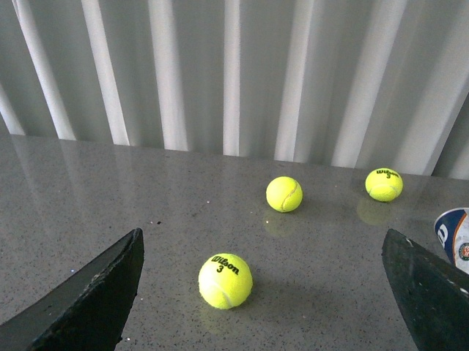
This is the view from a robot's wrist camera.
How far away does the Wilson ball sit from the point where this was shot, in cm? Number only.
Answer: 34.4
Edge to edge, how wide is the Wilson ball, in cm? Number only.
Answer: 6.8
